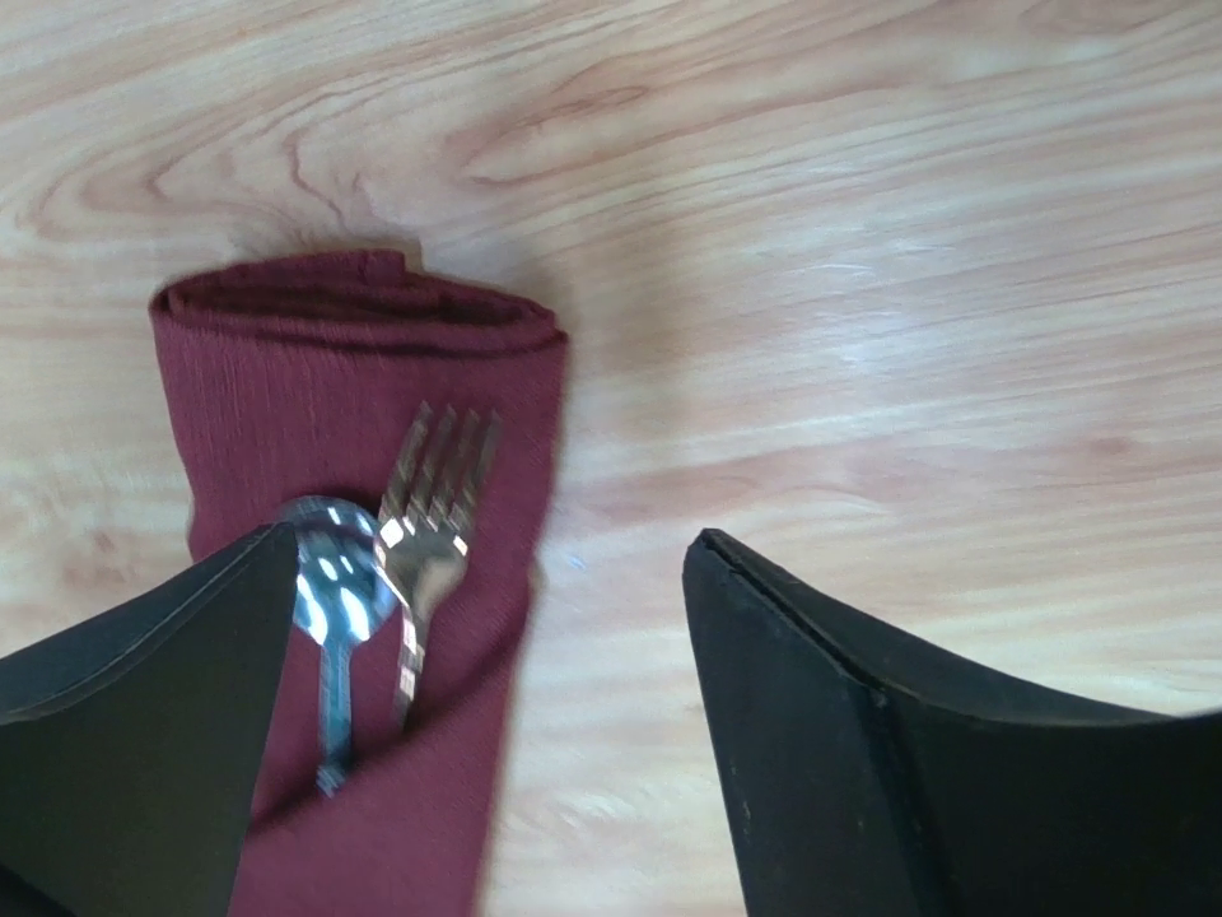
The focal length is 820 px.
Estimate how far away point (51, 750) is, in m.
0.07
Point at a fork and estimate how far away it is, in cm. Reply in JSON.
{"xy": [428, 507], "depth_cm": 21.5}
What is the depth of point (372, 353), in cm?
20.7
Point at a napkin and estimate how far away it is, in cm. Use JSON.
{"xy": [309, 341], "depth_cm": 20.9}
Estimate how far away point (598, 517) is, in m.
0.22
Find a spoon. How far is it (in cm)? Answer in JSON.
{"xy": [343, 594], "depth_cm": 22.9}
